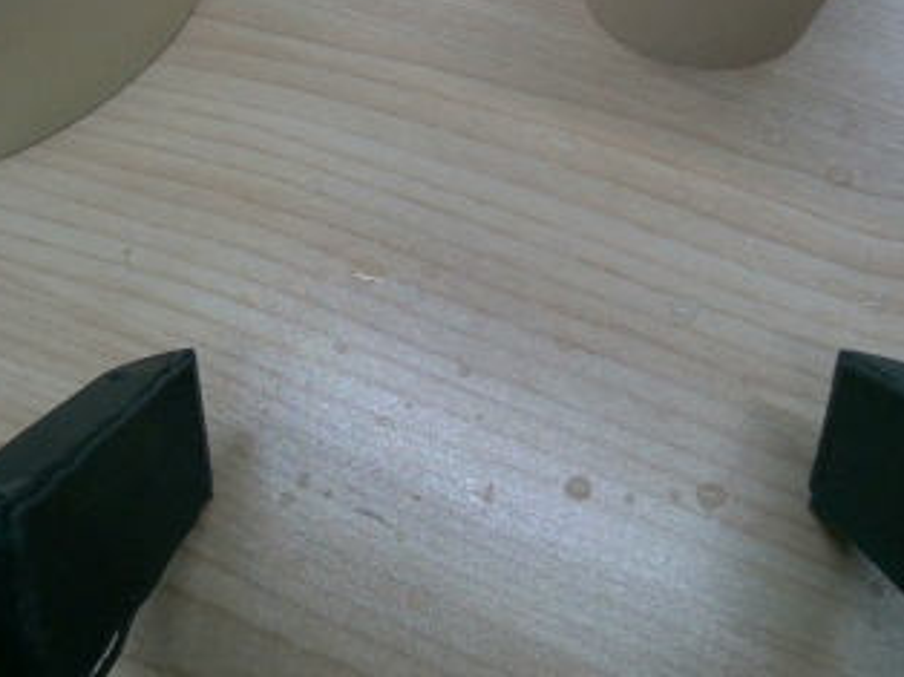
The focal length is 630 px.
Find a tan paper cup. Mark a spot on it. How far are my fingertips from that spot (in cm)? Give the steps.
Where the fingertips would meet: pixel (502, 367), depth ≈ 11.2 cm
Tan paper cup: pixel (695, 24), depth ≈ 12.9 cm
Forward = object depth − fingertip depth = 12.9 − 11.2 = 1.7 cm
Right of the fingertips ≈ 4.1 cm
Down from the fingertips ≈ -7.0 cm
Total distance = √(forward² + right² + down²) = √(1.7² + 4.1² + (-7.0)²) = 8.3 cm
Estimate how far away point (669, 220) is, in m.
0.120
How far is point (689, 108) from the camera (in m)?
0.133
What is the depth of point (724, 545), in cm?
9.5
